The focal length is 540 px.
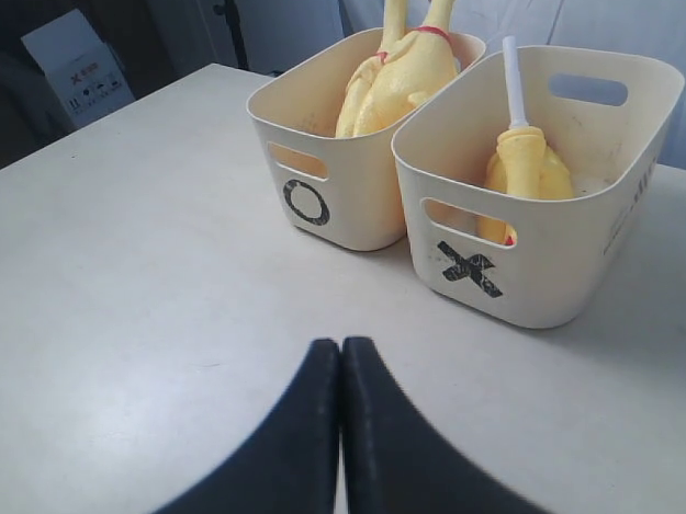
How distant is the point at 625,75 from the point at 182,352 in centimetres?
48.0

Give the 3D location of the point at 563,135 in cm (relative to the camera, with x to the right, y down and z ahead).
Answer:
(23.5, -13.0, 57.5)

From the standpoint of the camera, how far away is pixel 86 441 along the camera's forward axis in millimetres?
439

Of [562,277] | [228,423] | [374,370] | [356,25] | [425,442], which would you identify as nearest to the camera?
[425,442]

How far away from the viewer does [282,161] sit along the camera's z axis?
54.0 cm

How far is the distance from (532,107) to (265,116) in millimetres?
286

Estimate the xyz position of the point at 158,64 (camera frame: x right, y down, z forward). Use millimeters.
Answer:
(-672, -705, 1953)

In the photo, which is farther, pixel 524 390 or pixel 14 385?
pixel 14 385

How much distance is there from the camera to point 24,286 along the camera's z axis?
0.603 meters

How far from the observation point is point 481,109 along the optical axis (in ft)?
1.794

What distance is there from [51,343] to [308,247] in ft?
0.874

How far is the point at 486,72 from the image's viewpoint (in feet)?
1.755

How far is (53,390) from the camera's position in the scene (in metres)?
0.484

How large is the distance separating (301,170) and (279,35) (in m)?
0.980

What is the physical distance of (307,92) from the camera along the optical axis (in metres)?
0.610

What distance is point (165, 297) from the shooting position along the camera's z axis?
0.553 m

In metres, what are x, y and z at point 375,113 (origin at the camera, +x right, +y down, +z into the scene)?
(0.033, -0.146, 0.542)

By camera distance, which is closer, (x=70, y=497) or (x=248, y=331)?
(x=70, y=497)

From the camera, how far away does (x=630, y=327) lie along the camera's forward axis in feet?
1.439

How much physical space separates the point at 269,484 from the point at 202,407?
1.328 ft

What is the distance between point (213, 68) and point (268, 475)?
1062mm

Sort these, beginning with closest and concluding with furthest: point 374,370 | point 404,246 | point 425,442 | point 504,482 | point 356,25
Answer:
point 425,442 < point 374,370 < point 504,482 < point 404,246 < point 356,25

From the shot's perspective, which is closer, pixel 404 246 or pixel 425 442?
pixel 425 442
